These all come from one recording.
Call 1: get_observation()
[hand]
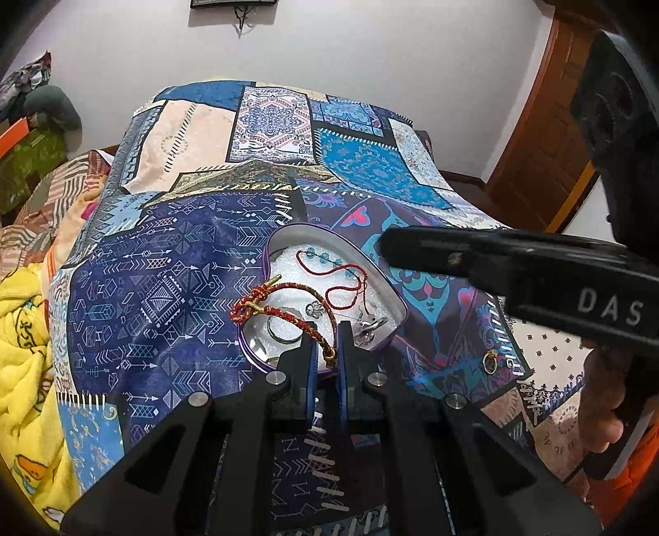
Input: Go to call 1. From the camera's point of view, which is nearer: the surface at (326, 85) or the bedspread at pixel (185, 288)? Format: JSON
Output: {"estimate": "bedspread at pixel (185, 288)"}
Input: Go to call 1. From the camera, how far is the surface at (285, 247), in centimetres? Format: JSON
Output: {"estimate_cm": 16.7}
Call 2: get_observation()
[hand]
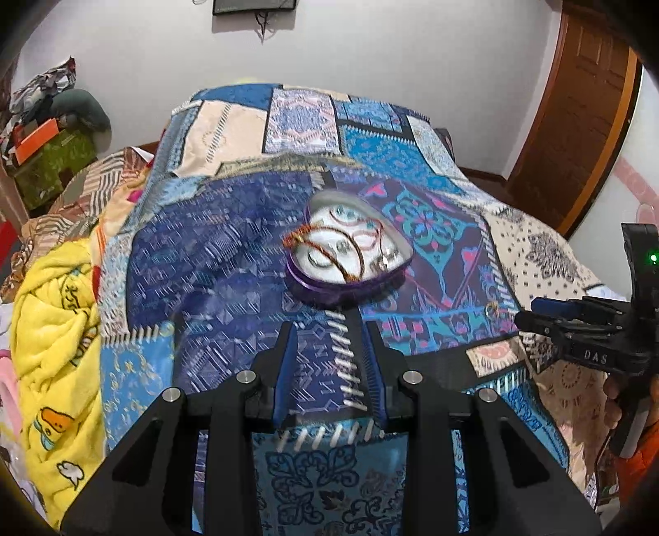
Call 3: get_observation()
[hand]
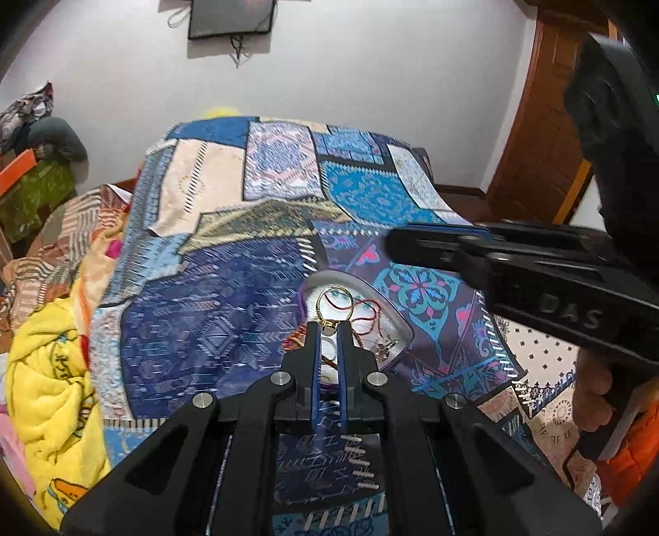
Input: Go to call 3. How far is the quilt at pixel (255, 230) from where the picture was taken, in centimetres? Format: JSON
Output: {"estimate_cm": 28.2}
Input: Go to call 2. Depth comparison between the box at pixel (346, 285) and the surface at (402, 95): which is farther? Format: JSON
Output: {"estimate": "surface at (402, 95)"}
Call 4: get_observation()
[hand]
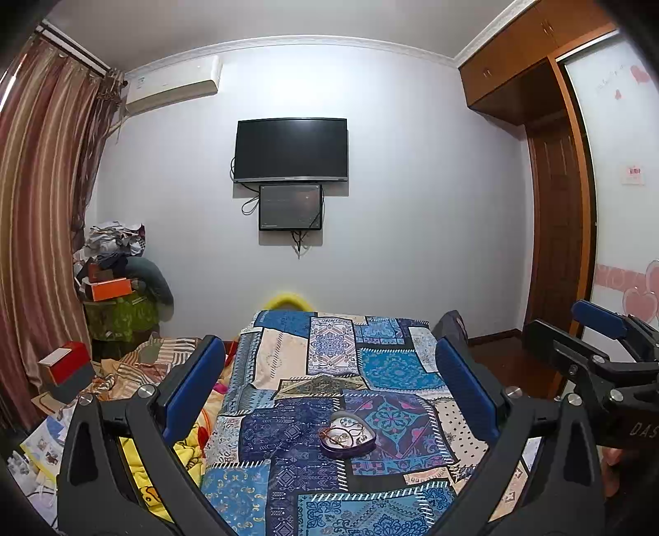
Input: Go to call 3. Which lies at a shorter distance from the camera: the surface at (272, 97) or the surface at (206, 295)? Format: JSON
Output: {"estimate": "surface at (206, 295)"}
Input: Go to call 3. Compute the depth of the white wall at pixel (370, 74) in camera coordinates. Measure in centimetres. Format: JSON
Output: {"estimate_cm": 109.9}
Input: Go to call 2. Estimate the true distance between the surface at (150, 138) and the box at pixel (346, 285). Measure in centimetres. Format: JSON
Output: {"estimate_cm": 157.9}
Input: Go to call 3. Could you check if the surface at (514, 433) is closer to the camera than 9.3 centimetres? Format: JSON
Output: {"estimate": false}
